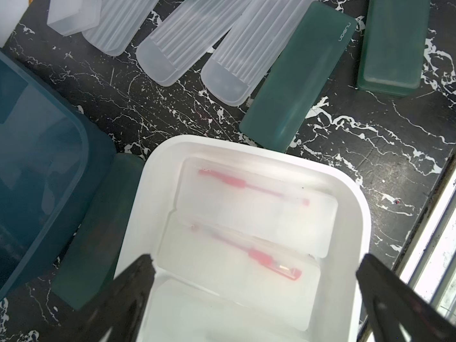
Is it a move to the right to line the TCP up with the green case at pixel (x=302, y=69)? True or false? True
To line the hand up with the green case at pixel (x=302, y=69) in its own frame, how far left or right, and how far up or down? 0.06m right, 0.04m up
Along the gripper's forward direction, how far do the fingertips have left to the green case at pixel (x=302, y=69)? Around 0.23m
